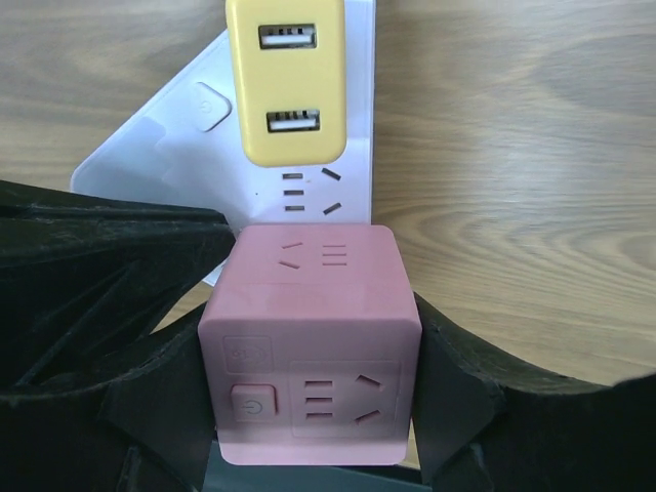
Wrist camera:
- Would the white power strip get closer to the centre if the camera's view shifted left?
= yes
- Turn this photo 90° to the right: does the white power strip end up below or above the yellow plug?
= above
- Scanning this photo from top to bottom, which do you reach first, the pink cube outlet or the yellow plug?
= the yellow plug
